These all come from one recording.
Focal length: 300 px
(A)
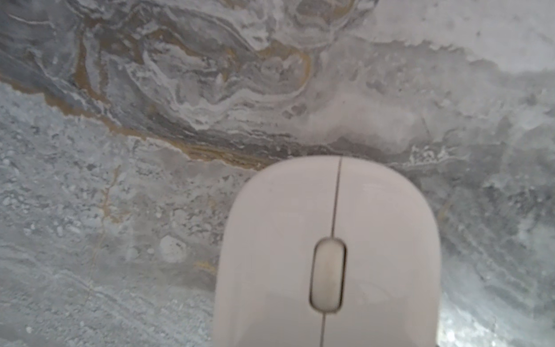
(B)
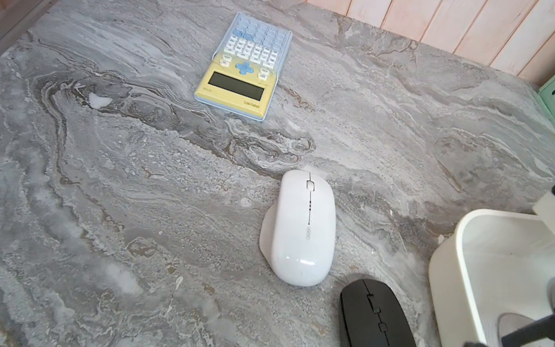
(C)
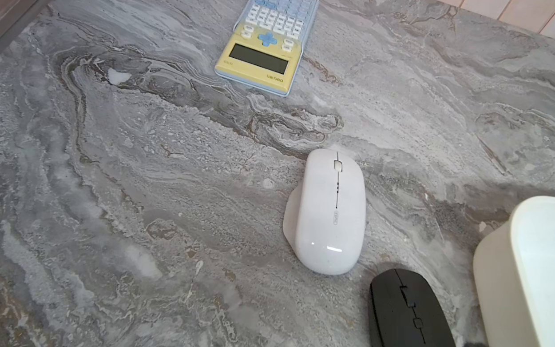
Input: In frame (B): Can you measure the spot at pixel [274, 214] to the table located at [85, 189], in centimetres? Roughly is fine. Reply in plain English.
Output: About 16 centimetres, straight-line.
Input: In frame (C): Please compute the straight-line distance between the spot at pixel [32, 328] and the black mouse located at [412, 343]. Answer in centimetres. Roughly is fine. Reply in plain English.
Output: Straight line: 25 centimetres.
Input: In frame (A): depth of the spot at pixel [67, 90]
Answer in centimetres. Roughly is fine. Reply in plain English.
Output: Approximately 11 centimetres.
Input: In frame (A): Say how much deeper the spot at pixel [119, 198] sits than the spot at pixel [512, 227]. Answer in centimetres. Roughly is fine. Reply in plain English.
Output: Roughly 3 centimetres farther from the camera.
